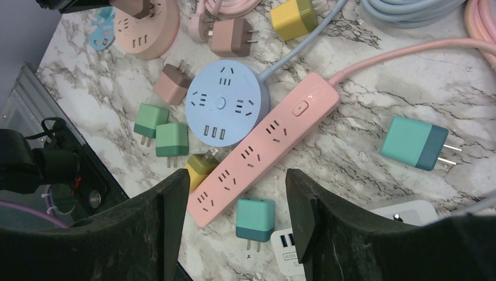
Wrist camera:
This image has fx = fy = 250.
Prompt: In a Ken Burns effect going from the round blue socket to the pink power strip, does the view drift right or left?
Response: Right

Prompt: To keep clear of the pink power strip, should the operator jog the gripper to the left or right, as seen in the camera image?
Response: Left

